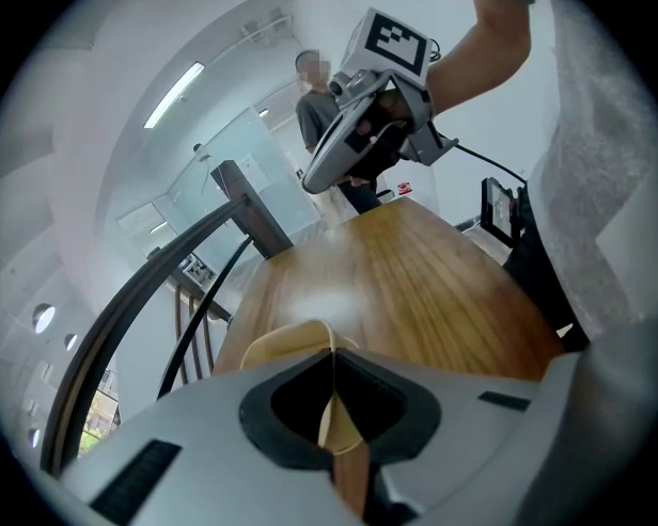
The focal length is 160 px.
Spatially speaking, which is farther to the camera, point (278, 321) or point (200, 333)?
point (200, 333)

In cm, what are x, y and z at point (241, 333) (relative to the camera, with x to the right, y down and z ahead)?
(-22.0, 17.6, 35.8)

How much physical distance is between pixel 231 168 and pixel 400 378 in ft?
4.46

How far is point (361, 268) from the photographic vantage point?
326 mm

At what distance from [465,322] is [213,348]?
8.011 feet

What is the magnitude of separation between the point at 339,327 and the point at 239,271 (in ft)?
13.37

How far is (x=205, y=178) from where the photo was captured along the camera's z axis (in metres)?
2.61

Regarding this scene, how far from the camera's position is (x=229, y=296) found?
2.98 m

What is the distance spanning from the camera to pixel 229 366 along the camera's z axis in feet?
0.94

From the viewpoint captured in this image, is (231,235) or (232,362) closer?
(232,362)

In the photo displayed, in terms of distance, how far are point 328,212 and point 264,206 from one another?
2380mm

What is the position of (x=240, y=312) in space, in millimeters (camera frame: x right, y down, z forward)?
(-264, 145, 437)

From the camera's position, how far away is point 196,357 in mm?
1405

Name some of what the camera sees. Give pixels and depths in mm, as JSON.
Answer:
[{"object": "tan container", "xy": [285, 344], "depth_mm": 161}]

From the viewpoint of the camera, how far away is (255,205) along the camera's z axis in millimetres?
1101

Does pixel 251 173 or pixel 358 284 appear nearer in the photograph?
pixel 358 284

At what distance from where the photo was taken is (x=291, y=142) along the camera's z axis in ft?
12.48

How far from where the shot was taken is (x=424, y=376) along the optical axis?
2.25 inches
